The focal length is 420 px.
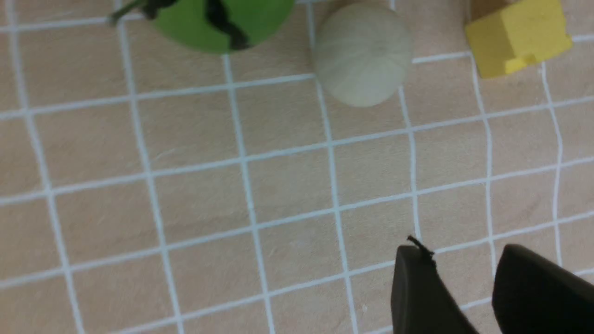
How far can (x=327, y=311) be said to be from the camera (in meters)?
0.247

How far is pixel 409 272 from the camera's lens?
0.099 meters

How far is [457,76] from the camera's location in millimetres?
256

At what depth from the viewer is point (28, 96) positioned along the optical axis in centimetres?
20.4

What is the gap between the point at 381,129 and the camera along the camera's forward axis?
24.7 cm

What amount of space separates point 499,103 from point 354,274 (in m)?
0.140

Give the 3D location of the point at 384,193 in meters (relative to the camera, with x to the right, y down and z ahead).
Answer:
(0.051, 0.013, 0.250)

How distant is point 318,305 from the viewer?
0.807 feet

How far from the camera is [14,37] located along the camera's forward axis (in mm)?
201

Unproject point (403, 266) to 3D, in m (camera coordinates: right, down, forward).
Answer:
(0.026, 0.023, 0.102)

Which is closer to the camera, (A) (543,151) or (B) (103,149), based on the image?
(B) (103,149)

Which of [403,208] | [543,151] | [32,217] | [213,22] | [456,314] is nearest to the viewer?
[456,314]

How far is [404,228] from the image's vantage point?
0.835ft

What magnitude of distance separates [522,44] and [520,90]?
0.053 m

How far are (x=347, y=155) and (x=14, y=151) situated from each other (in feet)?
0.560

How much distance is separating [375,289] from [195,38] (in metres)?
0.173

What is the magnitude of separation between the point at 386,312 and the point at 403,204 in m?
0.067

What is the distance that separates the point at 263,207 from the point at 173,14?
0.360 ft

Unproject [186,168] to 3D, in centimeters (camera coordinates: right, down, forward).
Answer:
(-6.0, -0.2, 22.3)

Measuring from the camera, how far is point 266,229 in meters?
0.235

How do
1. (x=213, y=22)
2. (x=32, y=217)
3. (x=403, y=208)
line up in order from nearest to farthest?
(x=213, y=22)
(x=32, y=217)
(x=403, y=208)

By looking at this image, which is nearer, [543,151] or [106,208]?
[106,208]

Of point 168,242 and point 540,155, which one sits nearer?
point 168,242
